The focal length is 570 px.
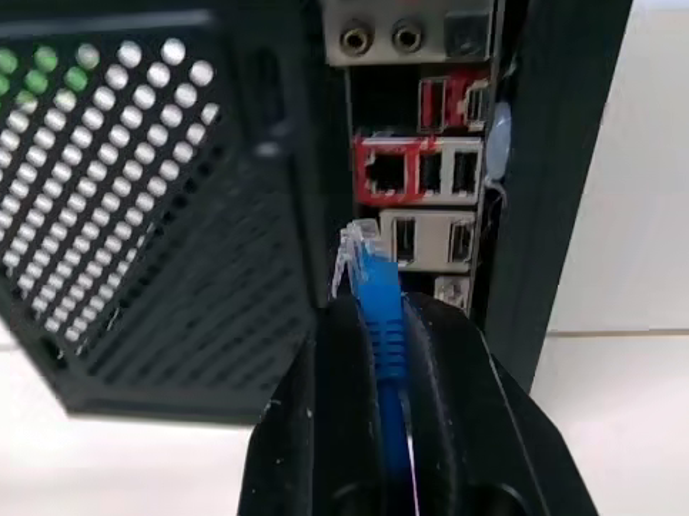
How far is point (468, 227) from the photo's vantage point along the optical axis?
16.6 cm

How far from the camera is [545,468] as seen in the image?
61 mm

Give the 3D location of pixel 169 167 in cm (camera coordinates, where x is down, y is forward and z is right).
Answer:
(-2.5, 15.6, -4.9)

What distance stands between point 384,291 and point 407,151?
6.6 cm

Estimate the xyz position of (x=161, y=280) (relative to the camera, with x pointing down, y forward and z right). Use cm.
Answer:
(0.7, 18.8, -6.2)

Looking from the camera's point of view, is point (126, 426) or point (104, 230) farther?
point (126, 426)

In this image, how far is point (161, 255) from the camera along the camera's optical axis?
0.592 ft

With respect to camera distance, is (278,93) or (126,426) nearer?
(278,93)

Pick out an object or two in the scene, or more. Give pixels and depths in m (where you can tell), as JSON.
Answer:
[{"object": "blue ethernet cable", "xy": [380, 334]}, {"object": "red-framed port", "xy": [384, 174], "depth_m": 0.156}]

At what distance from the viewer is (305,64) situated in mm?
135

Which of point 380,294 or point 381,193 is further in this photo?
point 381,193

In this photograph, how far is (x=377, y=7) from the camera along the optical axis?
0.412ft

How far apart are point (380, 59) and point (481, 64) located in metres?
0.024

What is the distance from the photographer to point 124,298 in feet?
0.640

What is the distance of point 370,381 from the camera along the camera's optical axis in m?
0.069

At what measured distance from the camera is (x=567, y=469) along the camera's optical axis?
0.203ft

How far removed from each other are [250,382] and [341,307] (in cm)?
15.0
